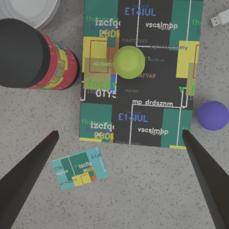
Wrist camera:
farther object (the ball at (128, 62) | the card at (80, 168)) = The card.
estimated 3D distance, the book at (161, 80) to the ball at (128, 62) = 65mm.
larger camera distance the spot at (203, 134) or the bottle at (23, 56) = The spot at (203, 134).
